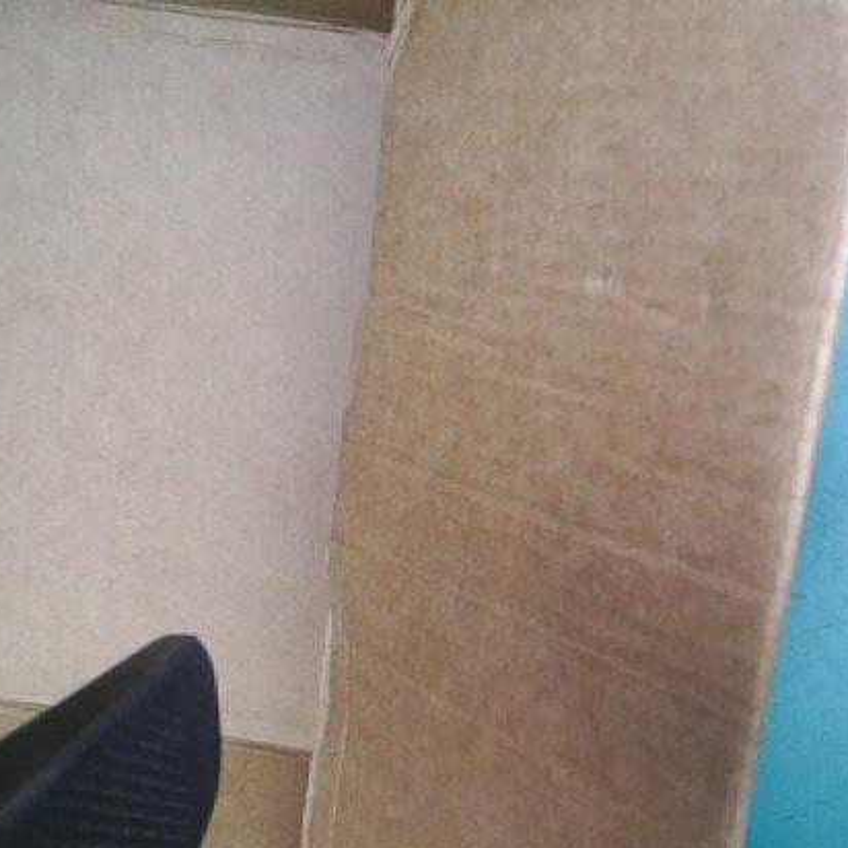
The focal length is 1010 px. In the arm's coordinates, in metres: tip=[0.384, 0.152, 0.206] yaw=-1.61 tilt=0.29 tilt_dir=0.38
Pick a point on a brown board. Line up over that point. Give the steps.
Brown board: pixel (622, 180)
Where the gripper would land: (584, 662)
Offset right in the picture ≈ 0.002 m
Offset up in the picture ≈ 0.066 m
Picture right, in the arm's axes = (cos(yaw), sin(yaw)) = (cos(-1.61), sin(-1.61)) = (-0.039, -0.999)
Picture up, in the arm's axes = (-sin(yaw), cos(yaw)) = (0.999, -0.039)
Move = offset right × picture right + offset up × picture up = 0.002 × (-0.039, -0.999) + 0.066 × (0.999, -0.039) = (0.066, -0.005) m
Goal = tip + move = (0.384, 0.152) + (0.066, -0.005) = (0.450, 0.147) m
Length of the move = √(0.066² + (-0.005)²) = 0.066 m
Already lined up (within 0.02 m)? 0.066 ≥ 0.02, so no
